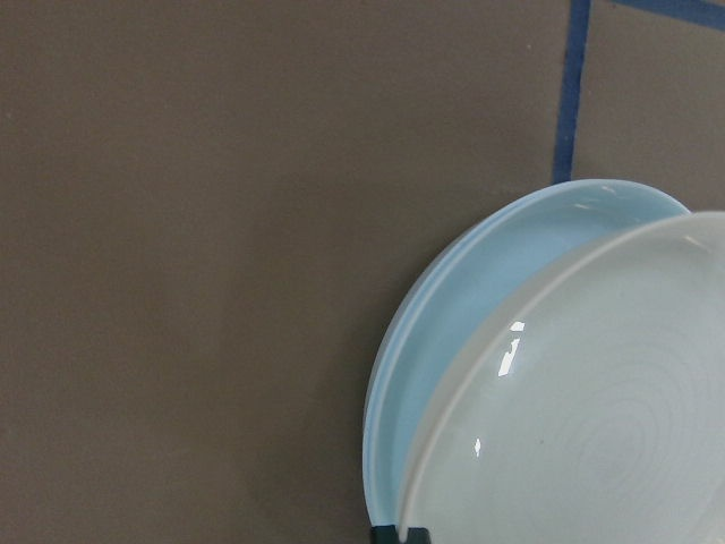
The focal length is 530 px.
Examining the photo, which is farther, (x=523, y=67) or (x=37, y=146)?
(x=523, y=67)

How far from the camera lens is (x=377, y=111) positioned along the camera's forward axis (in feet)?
0.593

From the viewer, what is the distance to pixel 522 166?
207mm

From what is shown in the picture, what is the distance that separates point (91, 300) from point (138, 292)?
0.014m

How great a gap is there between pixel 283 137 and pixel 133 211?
5.2 centimetres

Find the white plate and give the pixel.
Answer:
(612,421)

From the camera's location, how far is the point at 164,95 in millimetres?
160

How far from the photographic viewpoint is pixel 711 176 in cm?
24.8

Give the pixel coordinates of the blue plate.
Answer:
[453,329]

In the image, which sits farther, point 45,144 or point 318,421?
point 318,421

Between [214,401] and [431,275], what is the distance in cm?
8.9

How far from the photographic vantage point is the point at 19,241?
0.488ft

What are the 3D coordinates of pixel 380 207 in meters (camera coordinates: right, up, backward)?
(0.006, 0.026, -0.188)

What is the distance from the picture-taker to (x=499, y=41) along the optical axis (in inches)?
7.61

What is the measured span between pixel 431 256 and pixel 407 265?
11 millimetres

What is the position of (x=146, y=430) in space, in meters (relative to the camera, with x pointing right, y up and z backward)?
(-0.071, -0.049, -0.175)

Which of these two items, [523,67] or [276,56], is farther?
[523,67]

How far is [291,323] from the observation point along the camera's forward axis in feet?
0.599

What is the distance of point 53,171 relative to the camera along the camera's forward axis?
0.493 feet
